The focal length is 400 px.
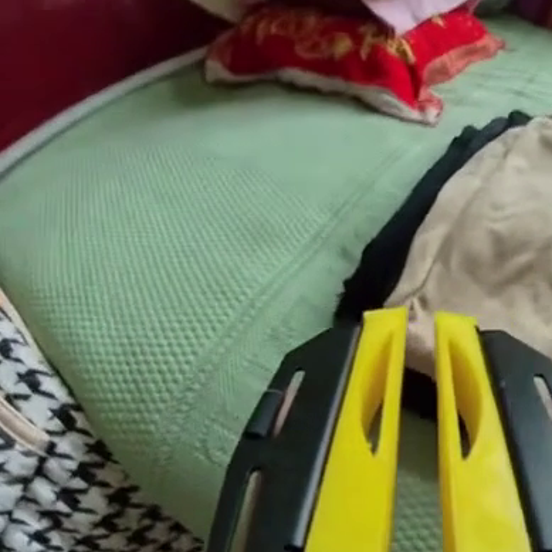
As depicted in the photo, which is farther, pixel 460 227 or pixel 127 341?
pixel 127 341

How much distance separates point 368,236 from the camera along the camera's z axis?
10.92 inches

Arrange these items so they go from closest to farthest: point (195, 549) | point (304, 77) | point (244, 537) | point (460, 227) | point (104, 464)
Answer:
point (244, 537) < point (460, 227) < point (104, 464) < point (195, 549) < point (304, 77)

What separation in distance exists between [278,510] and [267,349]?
152 mm

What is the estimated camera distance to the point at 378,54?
17.55 inches

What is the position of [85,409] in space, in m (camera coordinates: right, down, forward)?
(-0.121, 0.074, 0.232)

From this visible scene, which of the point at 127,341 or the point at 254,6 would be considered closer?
the point at 127,341

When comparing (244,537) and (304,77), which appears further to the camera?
(304,77)

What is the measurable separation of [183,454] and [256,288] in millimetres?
105

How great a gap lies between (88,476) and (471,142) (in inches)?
14.61

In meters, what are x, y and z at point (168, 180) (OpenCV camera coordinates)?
(-0.098, -0.084, 0.360)

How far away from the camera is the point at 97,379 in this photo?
0.227 m

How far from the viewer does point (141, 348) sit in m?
0.232

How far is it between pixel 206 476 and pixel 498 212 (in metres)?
0.210

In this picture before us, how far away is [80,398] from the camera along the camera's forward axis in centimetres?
23.4

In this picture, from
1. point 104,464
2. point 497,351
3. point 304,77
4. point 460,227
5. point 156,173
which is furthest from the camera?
point 304,77

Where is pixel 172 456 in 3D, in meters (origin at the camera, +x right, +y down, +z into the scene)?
(-0.059, 0.089, 0.198)

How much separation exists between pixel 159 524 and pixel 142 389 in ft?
0.393

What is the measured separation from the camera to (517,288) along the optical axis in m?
0.170

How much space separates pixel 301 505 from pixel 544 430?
53 mm

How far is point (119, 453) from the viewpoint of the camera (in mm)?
217

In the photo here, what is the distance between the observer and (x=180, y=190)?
347mm

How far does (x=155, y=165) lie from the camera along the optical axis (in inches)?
15.12
